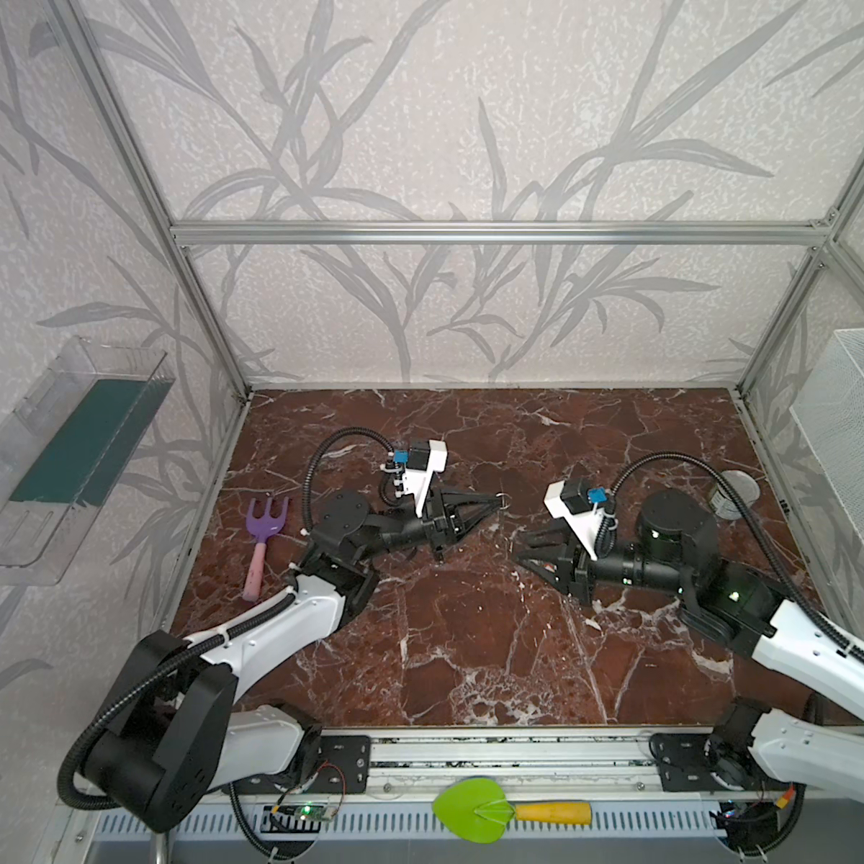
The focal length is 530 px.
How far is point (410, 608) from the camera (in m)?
0.906
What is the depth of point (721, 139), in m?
0.868
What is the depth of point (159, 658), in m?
0.441
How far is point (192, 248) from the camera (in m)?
0.995
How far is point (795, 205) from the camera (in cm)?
95.2
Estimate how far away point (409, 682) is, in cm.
83.2
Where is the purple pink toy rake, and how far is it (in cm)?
(262, 528), 99.0 cm
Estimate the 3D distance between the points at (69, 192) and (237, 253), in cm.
28.7
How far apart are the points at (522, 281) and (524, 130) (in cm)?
28.5
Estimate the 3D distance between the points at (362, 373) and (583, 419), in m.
0.526
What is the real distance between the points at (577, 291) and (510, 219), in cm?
21.6
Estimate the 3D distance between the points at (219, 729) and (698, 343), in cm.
114.8
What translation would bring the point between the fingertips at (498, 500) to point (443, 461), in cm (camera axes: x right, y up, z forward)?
-7.0, 5.4, -5.4
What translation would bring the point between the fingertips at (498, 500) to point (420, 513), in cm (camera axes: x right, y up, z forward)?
-9.8, -1.0, -4.0
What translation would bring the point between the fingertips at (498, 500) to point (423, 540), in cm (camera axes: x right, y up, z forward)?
-9.6, -4.7, -2.3
